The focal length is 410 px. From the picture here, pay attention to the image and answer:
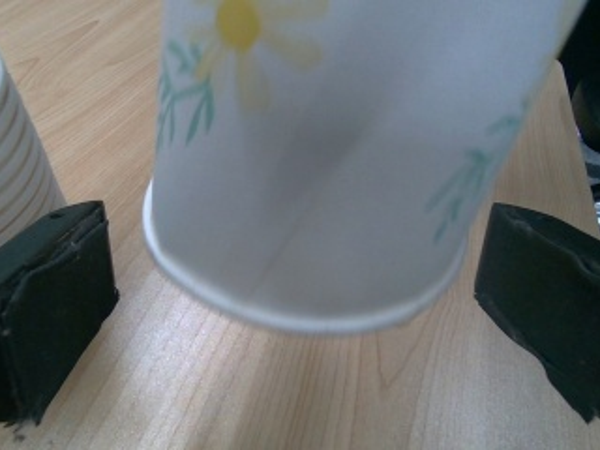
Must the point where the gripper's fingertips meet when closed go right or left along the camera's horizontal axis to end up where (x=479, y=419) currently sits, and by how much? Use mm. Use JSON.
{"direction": "right", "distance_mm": 67}

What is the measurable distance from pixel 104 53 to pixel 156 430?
280 millimetres

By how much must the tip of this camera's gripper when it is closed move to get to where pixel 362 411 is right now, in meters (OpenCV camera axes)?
(0.022, 0.064, 0.043)

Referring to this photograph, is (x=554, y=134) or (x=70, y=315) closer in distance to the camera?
(x=70, y=315)

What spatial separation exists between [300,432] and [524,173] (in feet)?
0.713

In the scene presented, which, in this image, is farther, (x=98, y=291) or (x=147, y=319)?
(x=147, y=319)

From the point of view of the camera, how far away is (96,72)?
0.284 metres

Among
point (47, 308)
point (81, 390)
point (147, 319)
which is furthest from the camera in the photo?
point (147, 319)

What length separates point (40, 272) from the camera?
66mm

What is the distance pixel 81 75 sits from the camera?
0.278 metres

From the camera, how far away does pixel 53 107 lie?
250 millimetres

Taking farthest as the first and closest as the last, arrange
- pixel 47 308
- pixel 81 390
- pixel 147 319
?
pixel 147 319
pixel 81 390
pixel 47 308

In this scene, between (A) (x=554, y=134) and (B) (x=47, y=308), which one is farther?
(A) (x=554, y=134)

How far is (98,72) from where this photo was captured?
284 mm

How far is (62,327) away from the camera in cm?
7.2

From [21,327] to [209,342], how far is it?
0.354 ft

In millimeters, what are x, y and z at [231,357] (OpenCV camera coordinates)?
(-28, 53, 162)

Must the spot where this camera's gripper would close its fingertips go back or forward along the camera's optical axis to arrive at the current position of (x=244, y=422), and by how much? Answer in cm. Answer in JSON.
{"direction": "forward", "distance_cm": 3.3}

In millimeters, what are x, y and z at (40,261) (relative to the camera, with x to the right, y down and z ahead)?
(-46, 6, 68)

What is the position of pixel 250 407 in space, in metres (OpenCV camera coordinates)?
(-0.019, 0.068, 0.150)

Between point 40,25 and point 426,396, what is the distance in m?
0.385

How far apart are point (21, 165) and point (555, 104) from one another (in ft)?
1.208

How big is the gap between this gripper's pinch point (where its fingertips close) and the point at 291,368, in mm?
72

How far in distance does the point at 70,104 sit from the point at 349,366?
9.32 inches

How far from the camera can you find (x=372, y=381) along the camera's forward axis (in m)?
0.165

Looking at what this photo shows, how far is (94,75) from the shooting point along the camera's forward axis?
28.1 cm

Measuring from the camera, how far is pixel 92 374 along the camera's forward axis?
148 mm
